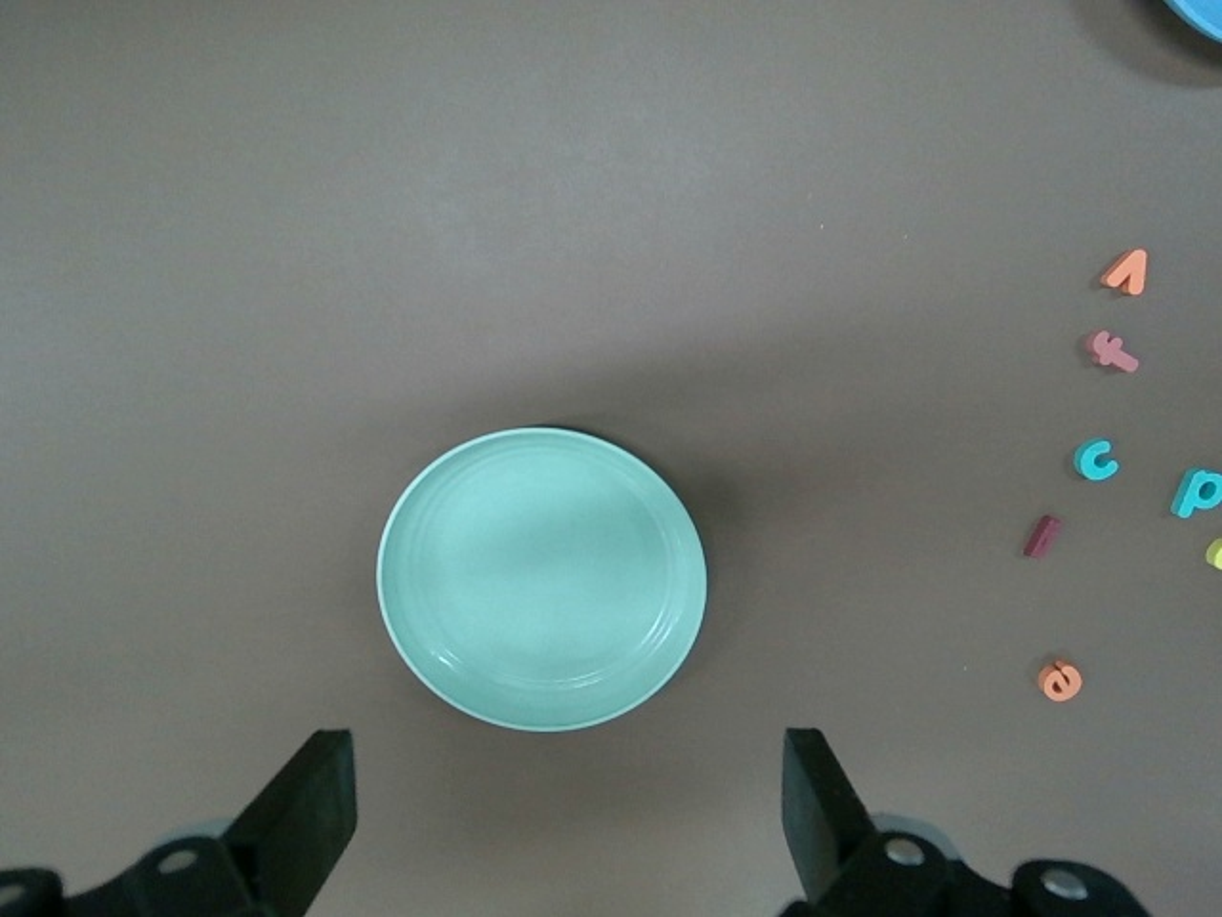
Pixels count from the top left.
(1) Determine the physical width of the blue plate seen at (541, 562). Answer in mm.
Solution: approx. 196 millimeters
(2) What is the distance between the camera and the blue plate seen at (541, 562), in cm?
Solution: approx. 46.2 centimeters
